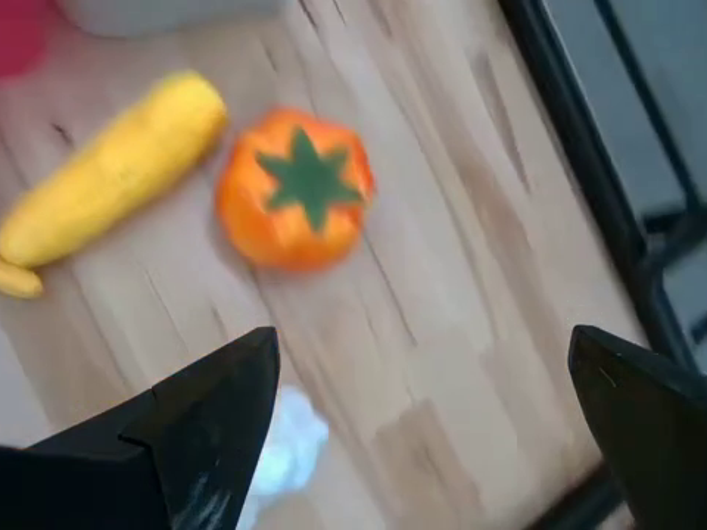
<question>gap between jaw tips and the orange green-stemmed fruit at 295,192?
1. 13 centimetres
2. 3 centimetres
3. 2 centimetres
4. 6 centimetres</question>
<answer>1</answer>
